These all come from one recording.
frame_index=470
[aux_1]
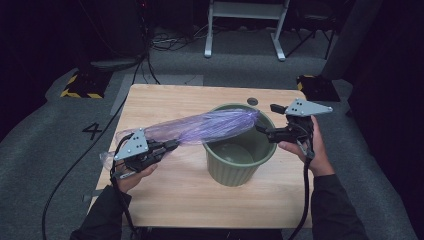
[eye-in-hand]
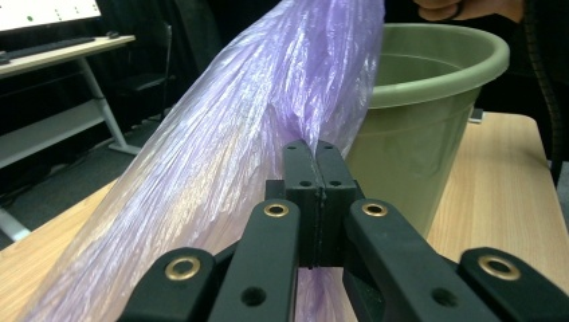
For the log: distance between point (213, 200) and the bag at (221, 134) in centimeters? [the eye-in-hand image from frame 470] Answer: 3.7 cm
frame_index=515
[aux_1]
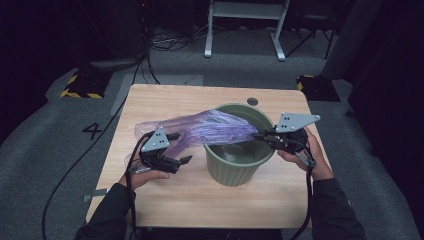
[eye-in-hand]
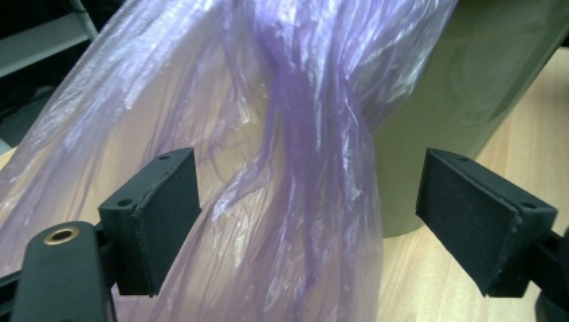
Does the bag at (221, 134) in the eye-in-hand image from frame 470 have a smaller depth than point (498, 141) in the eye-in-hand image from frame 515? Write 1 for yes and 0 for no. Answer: 1
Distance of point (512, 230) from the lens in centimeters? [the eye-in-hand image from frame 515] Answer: 6.4 cm
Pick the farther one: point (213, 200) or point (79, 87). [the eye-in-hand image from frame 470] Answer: point (79, 87)
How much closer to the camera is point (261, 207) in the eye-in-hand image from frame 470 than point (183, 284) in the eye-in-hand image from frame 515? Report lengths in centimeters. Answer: 13.9 cm
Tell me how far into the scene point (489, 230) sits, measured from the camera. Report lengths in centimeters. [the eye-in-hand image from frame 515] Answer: 7.0 cm
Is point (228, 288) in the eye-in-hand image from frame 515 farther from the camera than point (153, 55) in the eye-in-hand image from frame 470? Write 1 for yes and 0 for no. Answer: 0
